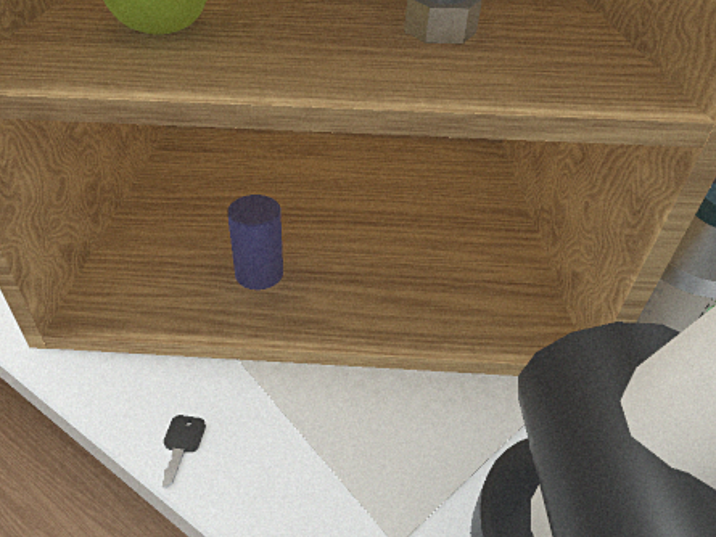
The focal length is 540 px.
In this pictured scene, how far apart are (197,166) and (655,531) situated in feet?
1.534

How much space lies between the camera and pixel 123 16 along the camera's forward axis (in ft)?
0.946

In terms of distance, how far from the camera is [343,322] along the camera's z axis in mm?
392

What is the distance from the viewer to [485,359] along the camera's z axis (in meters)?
0.376

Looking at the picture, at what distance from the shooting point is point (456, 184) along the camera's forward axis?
530 millimetres

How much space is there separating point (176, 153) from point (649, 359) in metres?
0.470

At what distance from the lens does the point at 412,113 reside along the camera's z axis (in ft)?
0.824

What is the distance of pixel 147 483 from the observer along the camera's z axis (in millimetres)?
314

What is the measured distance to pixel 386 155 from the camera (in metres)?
0.564

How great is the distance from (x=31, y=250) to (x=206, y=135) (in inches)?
10.73

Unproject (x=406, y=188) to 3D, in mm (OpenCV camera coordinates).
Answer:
(46, -77, 520)

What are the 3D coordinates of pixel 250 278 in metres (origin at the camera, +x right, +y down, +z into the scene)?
(-0.080, 0.007, 0.402)

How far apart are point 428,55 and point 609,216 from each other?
0.507 feet

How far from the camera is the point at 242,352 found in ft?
1.224
